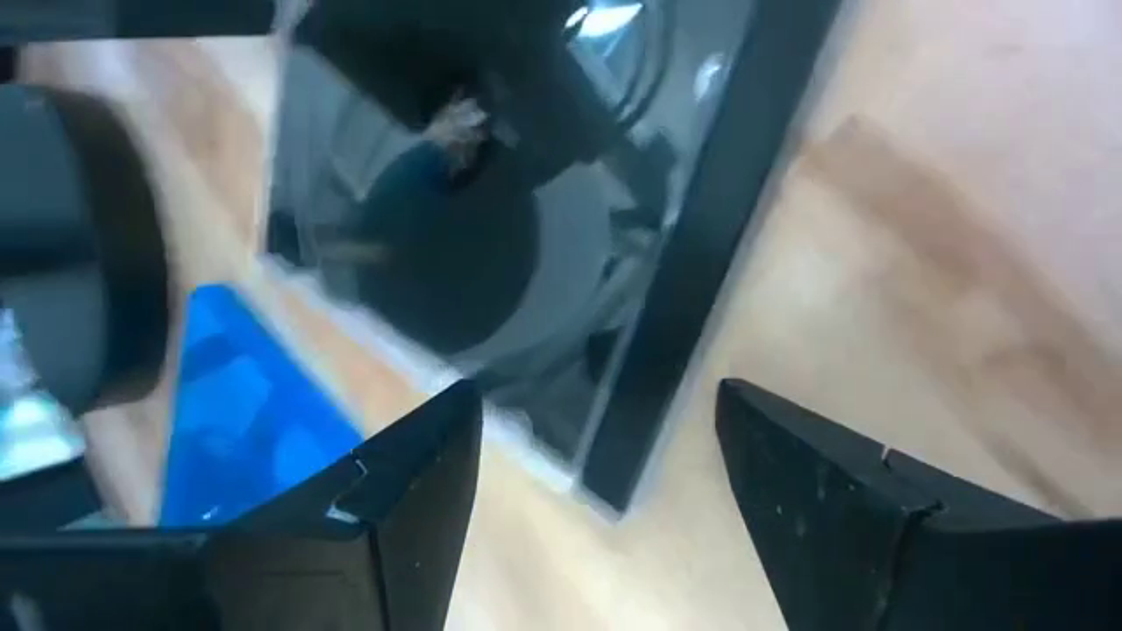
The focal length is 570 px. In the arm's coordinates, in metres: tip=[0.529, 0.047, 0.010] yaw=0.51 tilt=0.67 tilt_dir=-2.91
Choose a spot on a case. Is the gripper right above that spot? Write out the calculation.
Case: at (612, 482)
Going straight down, the gripper lands at: (657, 391)
Gap right in the picture ≈ -0.011 m
Gap up in the picture ≈ -0.025 m
Picture right, in the arm's axes = (cos(yaw), sin(yaw)) = (cos(0.51), sin(0.51)) = (0.873, 0.488)
Picture up, in the arm's axes = (-sin(yaw), cos(yaw)) = (-0.488, 0.873)
Move = gap right * picture right + gap up * picture up = -0.011 * (0.873, 0.488) + (-0.025) * (-0.488, 0.873) = (0.003, -0.027) m
Target = tip + move = (0.529, 0.047) + (0.003, -0.027) = (0.532, 0.020) m
Distance to move = sqrt(0.003^2 + (-0.027)^2) = 0.027 m
Lined up (within 0.02 m)? 0.027 >= 0.02, so no
